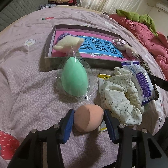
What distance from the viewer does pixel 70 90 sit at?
110 millimetres

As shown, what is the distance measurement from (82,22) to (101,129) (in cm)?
47.0

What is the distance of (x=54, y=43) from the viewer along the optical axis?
0.627 ft

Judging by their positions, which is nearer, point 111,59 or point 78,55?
point 78,55

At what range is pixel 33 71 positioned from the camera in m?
0.126

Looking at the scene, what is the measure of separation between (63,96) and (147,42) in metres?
0.947

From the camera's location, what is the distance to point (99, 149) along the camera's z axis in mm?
95

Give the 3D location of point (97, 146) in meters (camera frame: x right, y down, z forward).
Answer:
(0.020, 0.100, 0.096)

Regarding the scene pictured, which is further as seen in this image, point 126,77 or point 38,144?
point 126,77

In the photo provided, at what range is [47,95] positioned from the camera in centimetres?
11.6

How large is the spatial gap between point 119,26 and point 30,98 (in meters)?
0.796

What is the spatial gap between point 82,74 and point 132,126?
0.141 metres

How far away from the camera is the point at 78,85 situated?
0.358 feet

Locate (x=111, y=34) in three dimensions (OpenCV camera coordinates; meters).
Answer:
(0.129, -0.242, 0.314)

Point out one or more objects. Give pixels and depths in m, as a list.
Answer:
- orange egg-shaped sponge (88, 118): 0.091 m
- floral scrunchie (122, 97): 0.116 m

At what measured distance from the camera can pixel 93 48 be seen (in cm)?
21.7

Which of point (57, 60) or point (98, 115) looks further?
point (57, 60)

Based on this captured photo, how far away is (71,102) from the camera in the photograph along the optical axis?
124 millimetres
